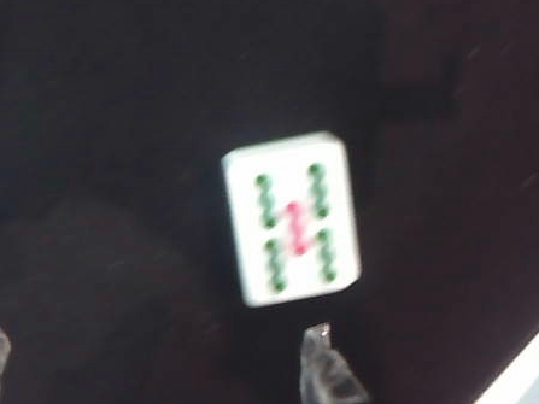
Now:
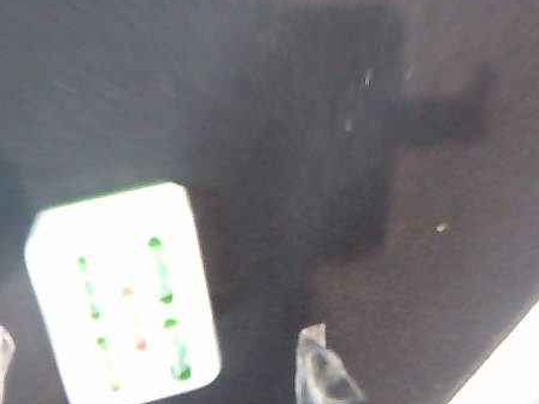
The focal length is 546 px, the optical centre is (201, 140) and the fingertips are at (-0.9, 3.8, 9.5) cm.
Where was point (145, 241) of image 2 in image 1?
[308, 169]
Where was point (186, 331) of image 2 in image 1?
[334, 241]
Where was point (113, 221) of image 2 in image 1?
[286, 154]
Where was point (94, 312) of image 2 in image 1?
[268, 222]
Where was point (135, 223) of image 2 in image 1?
[303, 157]
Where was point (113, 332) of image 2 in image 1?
[280, 239]
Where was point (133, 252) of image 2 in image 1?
[299, 177]
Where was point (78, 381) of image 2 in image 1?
[254, 276]
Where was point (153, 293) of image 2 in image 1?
[312, 210]
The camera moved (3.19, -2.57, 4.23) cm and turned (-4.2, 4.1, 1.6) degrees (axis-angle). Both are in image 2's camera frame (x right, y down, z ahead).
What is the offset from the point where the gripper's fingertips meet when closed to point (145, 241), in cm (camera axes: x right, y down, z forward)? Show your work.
Same point in image 1: (308, 169)
Lens distortion: small
Without the rotation = (308, 169) rotated by (4.2, -4.1, -1.6) degrees = (268, 126)
Shift in x = 268 - 145 = 123 px
Pixels from centre = 268 - 201 = 67 px
Depth = (focal length * move right - pixels from centre * move ahead) / shift = (546 * 3.19 - 67 * 4.23) / 123 = (1741.74 - 283.41) / 123 = 1458.33 / 123 = 11.9 cm
Right of the camera = (x - centre x) * depth / focal length = (145 - 201) * 11.9 / 546 = -1.2 cm
Down from the camera = (y - centre y) * depth / focal length = (241 - 140) * 11.9 / 546 = 2.2 cm
Offset = (right, down, depth) - fingertips = (-1.2, 2.2, 11.9) - (-0.9, 3.8, 9.5) = (-0.3, -1.6, 2.4) cm
Between the fingers? no
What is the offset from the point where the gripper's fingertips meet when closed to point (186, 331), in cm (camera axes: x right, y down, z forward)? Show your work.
Same point in image 1: (334, 241)
Lens distortion: small
Without the rotation = (334, 241) rotated by (4.2, -4.1, -1.6) degrees = (294, 196)
Shift in y = 196 - 331 = -135 px
Pixels from centre = 196 - 140 = 56 px
Depth = (focal length * move down - pixels from centre * move ahead) / shift = (546 * (-2.57) - 56 * 4.23) / (-135) = (-1403.22 - 236.88) / (-135) = -1640.1 / (-135) = 12.1 cm
Right of the camera = (x - centre x) * depth / focal length = (186 - 201) * 12.1 / 546 = -0.3 cm
Down from the camera = (y - centre y) * depth / focal length = (331 - 140) * 12.1 / 546 = 4.2 cm
Offset = (right, down, depth) - fingertips = (-0.3, 4.2, 12.1) - (-0.9, 3.8, 9.5) = (0.6, 0.4, 2.6) cm
Between the fingers? no
